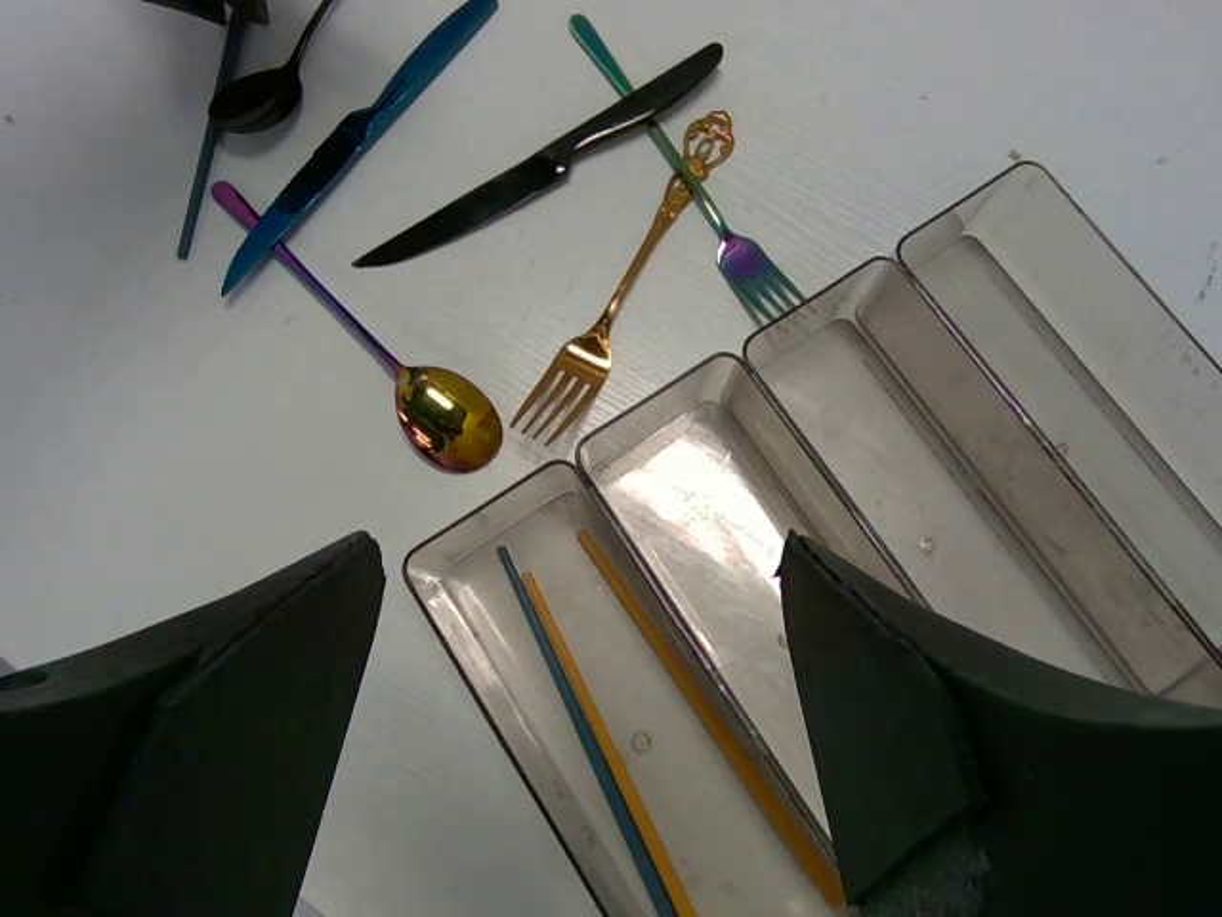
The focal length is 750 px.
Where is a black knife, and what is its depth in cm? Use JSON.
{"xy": [545, 170], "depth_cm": 37.7}
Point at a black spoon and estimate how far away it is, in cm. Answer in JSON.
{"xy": [264, 96], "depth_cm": 37.7}
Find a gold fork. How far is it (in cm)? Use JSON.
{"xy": [579, 371], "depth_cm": 35.8}
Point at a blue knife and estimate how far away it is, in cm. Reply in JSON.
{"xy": [447, 39], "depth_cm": 39.6}
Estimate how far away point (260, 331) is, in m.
0.368
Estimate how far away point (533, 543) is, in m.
0.344
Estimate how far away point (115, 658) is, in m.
0.084
